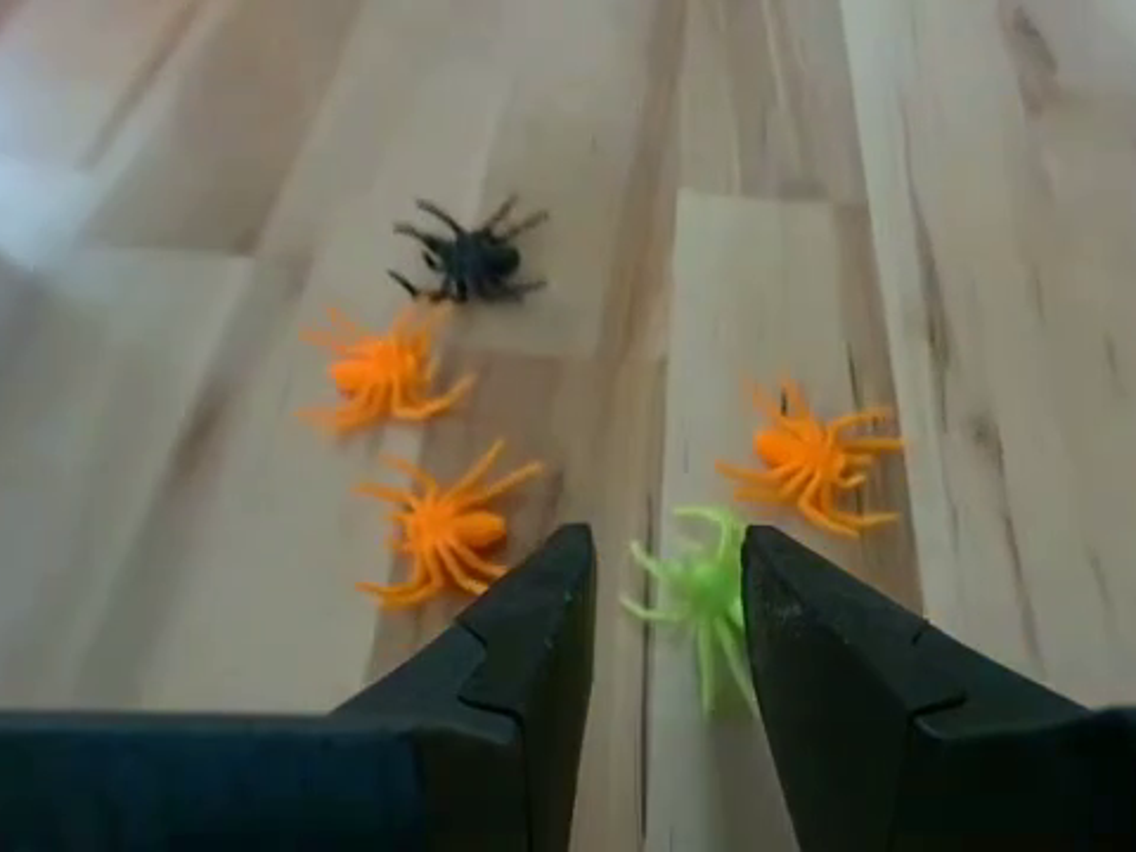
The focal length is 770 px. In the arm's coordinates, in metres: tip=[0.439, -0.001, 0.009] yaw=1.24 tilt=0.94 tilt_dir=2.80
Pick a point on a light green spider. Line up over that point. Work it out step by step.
Light green spider: pixel (699, 578)
Spot straight below the gripper: (667, 611)
Error right in the image ≈ 0.006 m
Error up in the image ≈ 0.005 m
Image right, in the arm's axes = (cos(yaw), sin(yaw)) = (cos(1.24), sin(1.24)) = (0.325, 0.946)
Image up, in the arm's axes = (-sin(yaw), cos(yaw)) = (-0.946, 0.325)
Move = error right * image right + error up * image up = 0.006 * (0.325, 0.946) + 0.005 * (-0.946, 0.325) = (-0.003, 0.007) m
New position = tip + move = (0.439, -0.001) + (-0.003, 0.007) = (0.436, 0.006) m
Distance to move = sqrt((-0.003)^2 + 0.007^2) = 0.008 m
Already lined up (within 0.02 m)? 0.008 < 0.02, so yes
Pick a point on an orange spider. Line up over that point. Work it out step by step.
Orange spider: pixel (450, 528)
Spot straight below the gripper: (667, 611)
Error right in the image ≈ -0.036 m
Error up in the image ≈ 0.012 m
Image right, in the arm's axes = (cos(yaw), sin(yaw)) = (cos(1.24), sin(1.24)) = (0.325, 0.946)
Image up, in the arm's axes = (-sin(yaw), cos(yaw)) = (-0.946, 0.325)
Move = error right * image right + error up * image up = -0.036 * (0.325, 0.946) + 0.012 * (-0.946, 0.325) = (-0.023, -0.030) m
New position = tip + move = (0.439, -0.001) + (-0.023, -0.030) = (0.416, -0.031) m
Distance to move = sqrt((-0.023)^2 + (-0.030)^2) = 0.038 m
Already lined up (within 0.02 m)? 0.038 >= 0.02, so no
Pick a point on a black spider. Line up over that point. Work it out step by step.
Black spider: pixel (476, 259)
Spot straight below the gripper: (667, 611)
Error right in the image ≈ -0.037 m
Error up in the image ≈ 0.073 m
Image right, in the arm's axes = (cos(yaw), sin(yaw)) = (cos(1.24), sin(1.24)) = (0.325, 0.946)
Image up, in the arm's axes = (-sin(yaw), cos(yaw)) = (-0.946, 0.325)
Move = error right * image right + error up * image up = -0.037 * (0.325, 0.946) + 0.073 * (-0.946, 0.325) = (-0.081, -0.011) m
New position = tip + move = (0.439, -0.001) + (-0.081, -0.011) = (0.358, -0.012) m
Distance to move = sqrt((-0.081)^2 + (-0.011)^2) = 0.082 m
Already lined up (within 0.02 m)? 0.082 >= 0.02, so no
